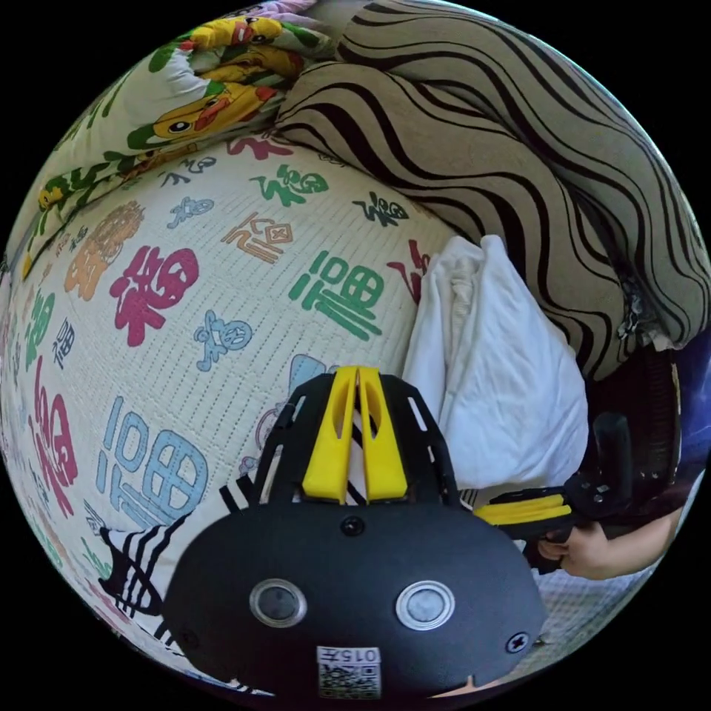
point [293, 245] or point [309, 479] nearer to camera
Point [309, 479].
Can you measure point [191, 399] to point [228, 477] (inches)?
3.0 in.
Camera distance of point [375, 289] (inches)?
9.4 in.
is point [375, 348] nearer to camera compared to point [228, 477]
No.
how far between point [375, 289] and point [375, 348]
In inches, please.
3.0 in.
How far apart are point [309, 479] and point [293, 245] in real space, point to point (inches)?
9.8 in.
